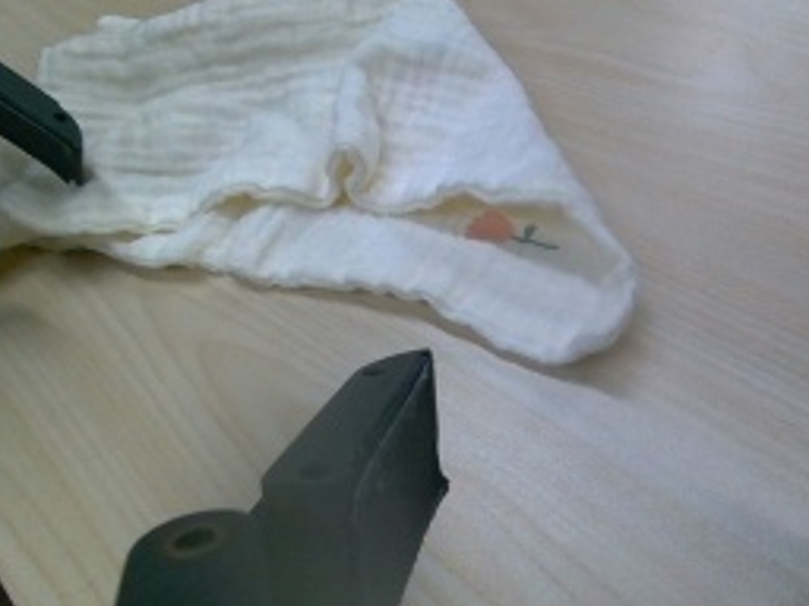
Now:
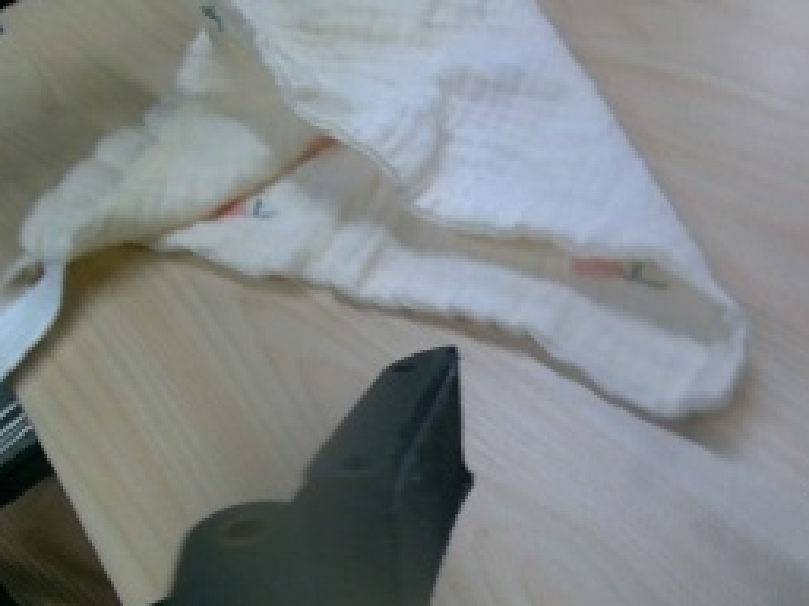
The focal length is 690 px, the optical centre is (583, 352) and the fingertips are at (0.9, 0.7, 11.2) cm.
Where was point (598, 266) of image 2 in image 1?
[493, 231]
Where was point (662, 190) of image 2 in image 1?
[559, 157]
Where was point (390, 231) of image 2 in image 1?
[290, 213]
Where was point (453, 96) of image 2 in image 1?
[376, 77]
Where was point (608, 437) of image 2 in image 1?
[501, 392]
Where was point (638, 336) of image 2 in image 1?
[530, 291]
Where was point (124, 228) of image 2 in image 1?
[19, 230]
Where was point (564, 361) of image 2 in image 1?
[456, 321]
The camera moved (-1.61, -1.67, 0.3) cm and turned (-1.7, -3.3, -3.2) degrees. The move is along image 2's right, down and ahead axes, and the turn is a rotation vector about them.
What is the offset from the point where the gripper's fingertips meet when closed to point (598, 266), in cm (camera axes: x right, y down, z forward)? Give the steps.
In image 1: (493, 231)
Lens distortion: small
With the camera's turn undone = (493, 231) rotated by (1.7, 3.3, 3.2) degrees = (540, 207)
Parallax in y = 207 − 266 = -59 px
Pixels from centre = 207 − 352 = -145 px
Depth = (focal length × move down − pixels from centre × move ahead) / parallax = (690 × (-1.67) − (-145) × 0.3) / (-59) = (-1152.3 − (-43.5)) / (-59) = -1108.8 / (-59) = 18.8 cm
Right of the camera = (x − centre x) × depth / focal length = (598 − 583) × 18.8 / 690 = 0.4 cm
Down from the camera = (y − centre y) × depth / focal length = (266 − 352) × 18.8 / 690 = -2.3 cm
From the fingertips = (right, down, depth) − fingertips = (0.4, -2.3, 18.8) − (0.9, 0.7, 11.2) = (-0.5, -3.0, 7.6) cm
Would closing now pinch that exact spot? no
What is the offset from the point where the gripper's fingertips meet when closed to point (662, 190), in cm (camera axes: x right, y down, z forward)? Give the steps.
In image 1: (559, 157)
Lens distortion: small
With the camera's turn undone = (559, 157) rotated by (1.7, 3.3, 3.2) degrees = (610, 135)
Parallax in y = 135 − 190 = -55 px
Pixels from centre = 135 − 352 = -217 px
Depth = (focal length × move down − pixels from centre × move ahead) / parallax = (690 × (-1.67) − (-217) × 0.3) / (-55) = (-1152.3 − (-65.1)) / (-55) = -1087.2 / (-55) = 19.8 cm
Right of the camera = (x − centre x) × depth / focal length = (662 − 583) × 19.8 / 690 = 2.3 cm
Down from the camera = (y − centre y) × depth / focal length = (190 − 352) × 19.8 / 690 = -4.6 cm
From the fingertips = (right, down, depth) − fingertips = (2.3, -4.6, 19.8) − (0.9, 0.7, 11.2) = (1.4, -5.3, 8.6) cm
Would closing now pinch that exact spot? no
